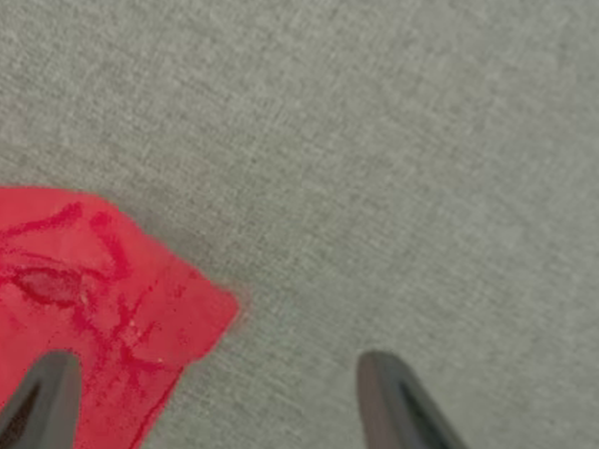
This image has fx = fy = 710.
Q: How far does the camera sit from the surface at (x=486, y=19), in inches?
A: 7.7
Q: distance the surface at (x=328, y=86) and the surface at (x=170, y=286)
In inches, please.
A: 2.5
Q: How far apart are the surface at (x=486, y=19) and the surface at (x=525, y=308) in real space, point to point, in inches?
A: 3.0
Q: What's the distance to the surface at (x=253, y=372) from the camera position, in inches?
A: 6.7
Q: please estimate depth for the surface at (x=525, y=308)
In inches, please.
A: 7.6
Q: Work out how far the surface at (x=253, y=372) is from the surface at (x=290, y=262). In inches, please.
A: 1.1
Q: How far does the camera sit from the surface at (x=258, y=85), in inches?
A: 6.9
Q: At what distance from the camera does the surface at (x=170, y=286) appear, in inches?
A: 6.4
